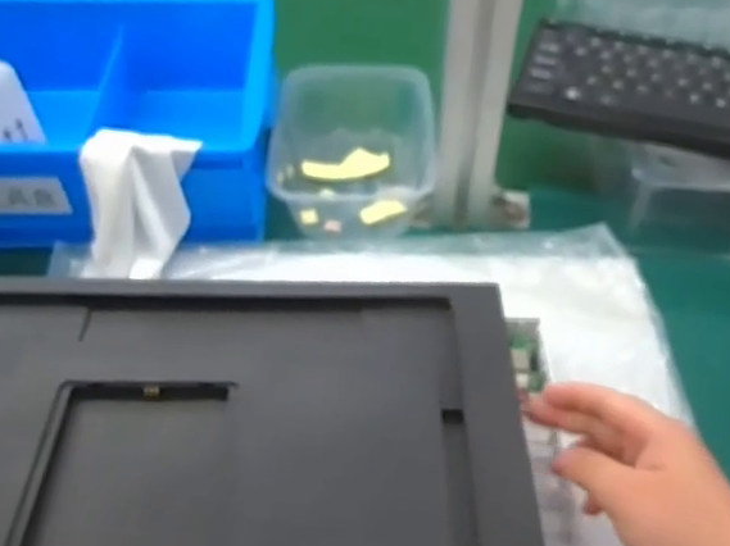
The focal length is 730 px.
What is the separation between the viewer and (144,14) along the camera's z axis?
2.056 feet

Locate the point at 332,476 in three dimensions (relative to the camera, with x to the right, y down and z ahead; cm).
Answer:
(-1.4, 9.3, 32.1)

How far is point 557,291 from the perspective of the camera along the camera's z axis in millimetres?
463

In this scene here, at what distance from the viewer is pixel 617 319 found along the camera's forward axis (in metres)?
0.45

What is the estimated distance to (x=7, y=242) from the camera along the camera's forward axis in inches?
19.68

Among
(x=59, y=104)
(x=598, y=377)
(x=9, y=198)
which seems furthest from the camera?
(x=59, y=104)

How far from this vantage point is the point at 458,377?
0.36 metres

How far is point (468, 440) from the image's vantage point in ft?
1.09

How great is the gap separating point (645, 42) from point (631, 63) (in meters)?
0.03

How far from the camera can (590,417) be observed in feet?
1.11

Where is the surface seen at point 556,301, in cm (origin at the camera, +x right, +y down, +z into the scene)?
(12.3, 2.0, 45.6)

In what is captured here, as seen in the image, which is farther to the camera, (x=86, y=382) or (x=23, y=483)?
(x=86, y=382)

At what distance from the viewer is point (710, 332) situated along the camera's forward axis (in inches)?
19.42

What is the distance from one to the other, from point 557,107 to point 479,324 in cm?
21.6

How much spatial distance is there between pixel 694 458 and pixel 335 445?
0.514 feet

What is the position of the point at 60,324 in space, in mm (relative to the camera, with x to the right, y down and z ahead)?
(-161, 30, 395)

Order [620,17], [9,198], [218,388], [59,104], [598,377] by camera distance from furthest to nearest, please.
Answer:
[620,17] > [59,104] > [9,198] > [598,377] > [218,388]

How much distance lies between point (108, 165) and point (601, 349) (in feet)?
1.06

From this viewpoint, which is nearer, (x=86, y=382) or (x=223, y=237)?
(x=86, y=382)

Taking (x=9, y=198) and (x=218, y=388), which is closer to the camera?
(x=218, y=388)

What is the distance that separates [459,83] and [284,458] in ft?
0.85

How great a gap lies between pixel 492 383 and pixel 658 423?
0.08 metres

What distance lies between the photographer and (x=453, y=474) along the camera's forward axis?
12.55 inches
